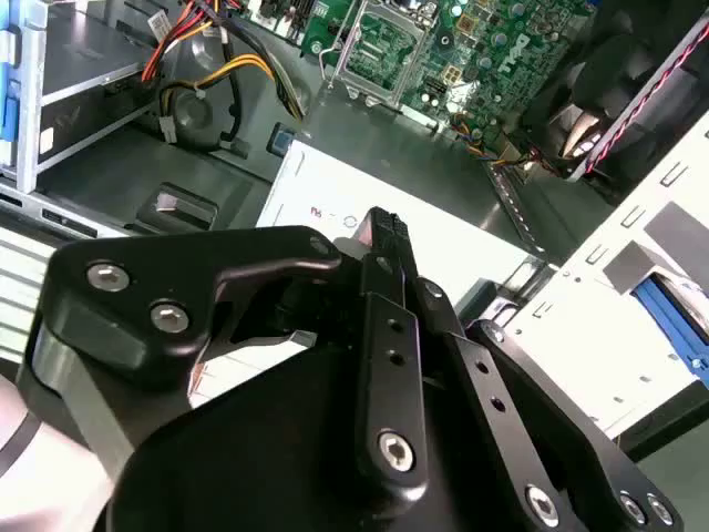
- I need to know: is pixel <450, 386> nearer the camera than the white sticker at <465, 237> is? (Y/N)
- Y
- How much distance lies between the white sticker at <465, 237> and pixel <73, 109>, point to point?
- ~21.2 cm
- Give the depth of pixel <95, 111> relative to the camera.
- ~24.8 cm
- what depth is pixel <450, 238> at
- ~21.8 cm
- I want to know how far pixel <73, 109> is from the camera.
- ~22.5 cm
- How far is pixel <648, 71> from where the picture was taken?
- ~19.0 cm
